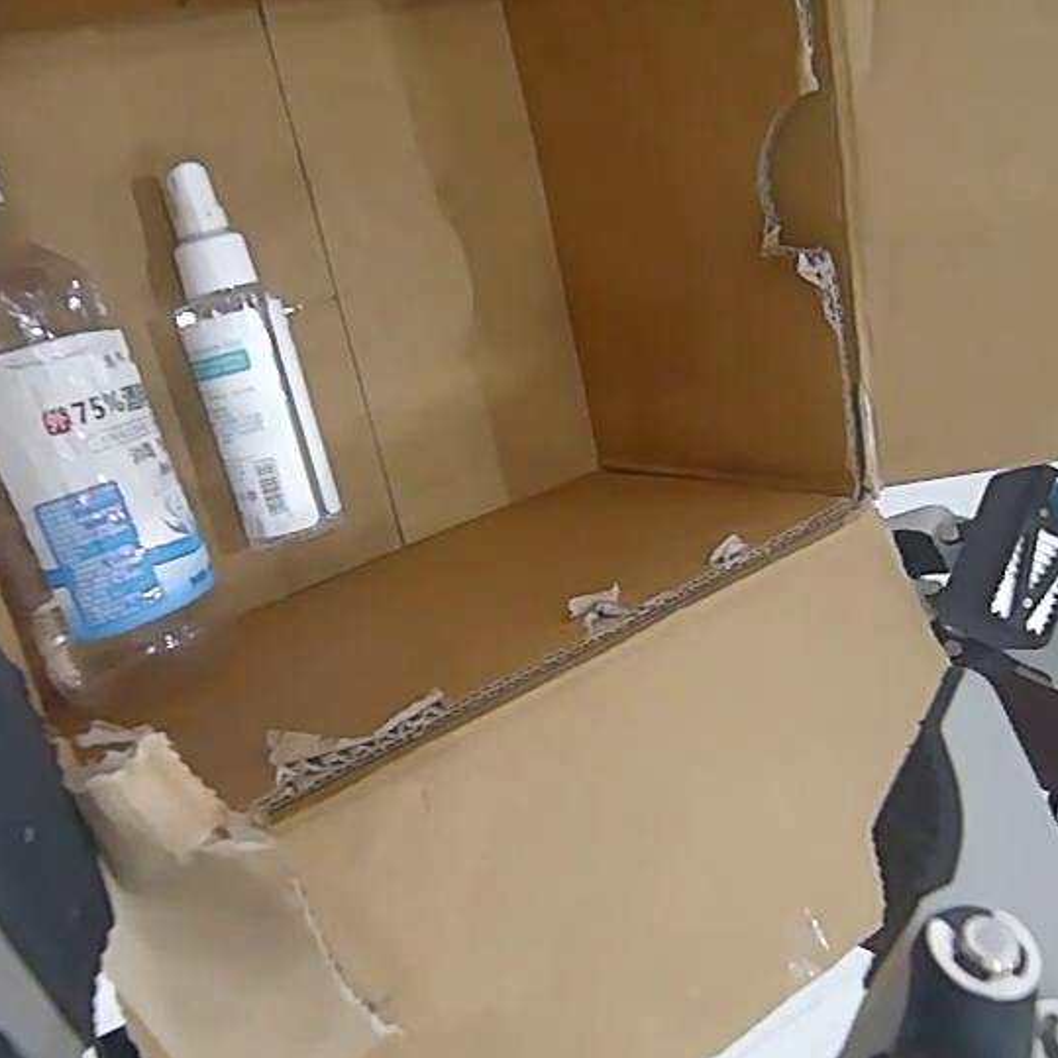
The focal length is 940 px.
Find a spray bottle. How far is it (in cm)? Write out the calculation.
Position in the image: (242, 373)
Endpoints: (180, 165), (304, 538)
Span in the image = √((304 - 180)² + (538 - 165)²) = 393 px
True span ≈ 13.6 cm
Depth = focal length · true span / span in the image = 940 · 13.6 / 393 = 32.5 cm
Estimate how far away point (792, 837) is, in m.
0.29
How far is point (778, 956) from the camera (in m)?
0.28
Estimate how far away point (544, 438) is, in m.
0.44
